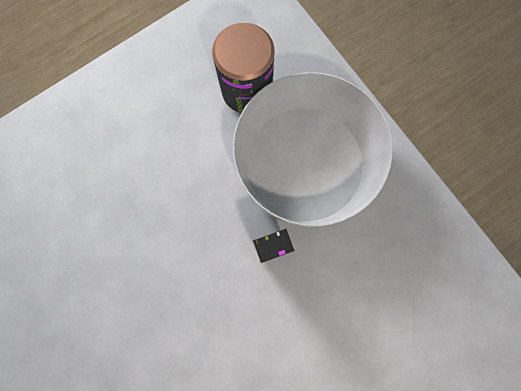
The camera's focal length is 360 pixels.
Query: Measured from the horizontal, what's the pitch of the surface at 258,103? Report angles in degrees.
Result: roughly 86 degrees
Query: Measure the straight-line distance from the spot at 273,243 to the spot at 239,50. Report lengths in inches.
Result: roughly 8.9 in
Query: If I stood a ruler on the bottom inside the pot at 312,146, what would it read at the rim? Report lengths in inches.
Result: roughly 3.2 in
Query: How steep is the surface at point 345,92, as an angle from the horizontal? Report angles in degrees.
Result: roughly 86 degrees
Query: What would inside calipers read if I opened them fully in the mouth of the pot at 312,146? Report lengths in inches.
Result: roughly 7.3 in
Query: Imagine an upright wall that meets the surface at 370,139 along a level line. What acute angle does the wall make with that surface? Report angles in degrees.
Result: roughly 10 degrees
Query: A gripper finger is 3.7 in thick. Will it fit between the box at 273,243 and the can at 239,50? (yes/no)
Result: yes
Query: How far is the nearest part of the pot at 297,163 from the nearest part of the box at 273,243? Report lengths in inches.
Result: roughly 0.4 in
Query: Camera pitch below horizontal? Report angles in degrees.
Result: roughly 81 degrees
